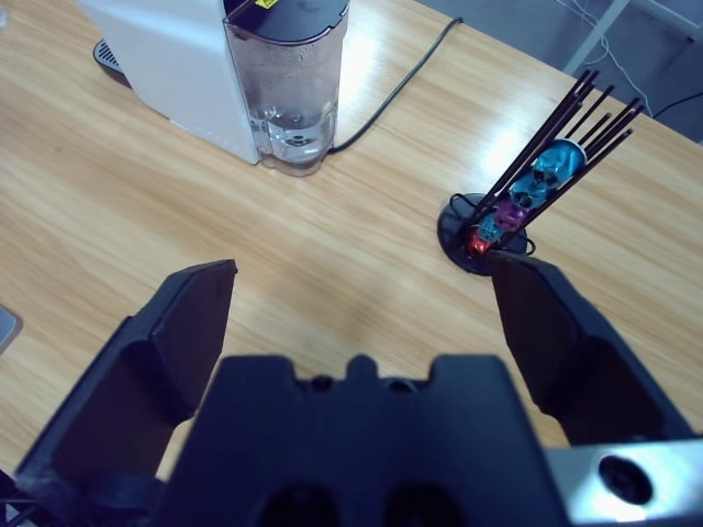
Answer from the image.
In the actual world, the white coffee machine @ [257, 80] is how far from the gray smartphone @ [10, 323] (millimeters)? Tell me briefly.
324 millimeters
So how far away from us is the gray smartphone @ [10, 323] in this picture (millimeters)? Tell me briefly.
I'd estimate 298 millimeters.
